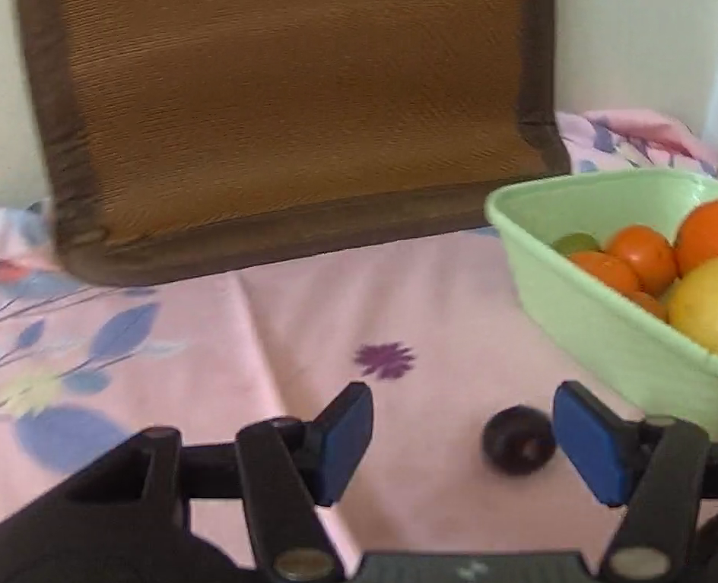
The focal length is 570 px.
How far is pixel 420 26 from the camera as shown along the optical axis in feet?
1.187

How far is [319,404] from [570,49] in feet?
1.254

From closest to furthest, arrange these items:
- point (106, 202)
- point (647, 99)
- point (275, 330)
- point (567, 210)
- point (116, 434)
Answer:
1. point (116, 434)
2. point (275, 330)
3. point (567, 210)
4. point (106, 202)
5. point (647, 99)

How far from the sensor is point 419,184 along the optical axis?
386 mm

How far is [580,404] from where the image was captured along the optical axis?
0.117 metres

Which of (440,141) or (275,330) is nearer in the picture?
(275,330)

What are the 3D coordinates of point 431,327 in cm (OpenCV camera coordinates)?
(3.4, 1.7, 26.2)

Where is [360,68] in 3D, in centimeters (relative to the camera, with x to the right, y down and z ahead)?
(-0.3, -15.1, 36.6)

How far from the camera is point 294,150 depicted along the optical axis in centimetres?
38.1

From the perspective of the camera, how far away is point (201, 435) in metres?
0.203

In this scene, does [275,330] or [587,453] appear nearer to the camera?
[587,453]

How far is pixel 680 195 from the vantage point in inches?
12.22

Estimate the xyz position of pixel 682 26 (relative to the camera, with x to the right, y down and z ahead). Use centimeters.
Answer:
(31.5, -26.8, 45.5)

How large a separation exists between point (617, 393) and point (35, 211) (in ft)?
1.202

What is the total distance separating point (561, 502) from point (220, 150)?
0.986 ft

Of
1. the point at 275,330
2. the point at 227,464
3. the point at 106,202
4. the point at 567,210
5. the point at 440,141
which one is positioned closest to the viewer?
the point at 227,464

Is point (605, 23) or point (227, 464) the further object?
point (605, 23)

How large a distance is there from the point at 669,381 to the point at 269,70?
0.985ft

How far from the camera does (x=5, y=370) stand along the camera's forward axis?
233 millimetres

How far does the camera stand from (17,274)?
31.3 centimetres

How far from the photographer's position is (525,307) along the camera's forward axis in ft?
0.872

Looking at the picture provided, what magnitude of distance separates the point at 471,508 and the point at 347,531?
41mm

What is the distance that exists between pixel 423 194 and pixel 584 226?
117 mm
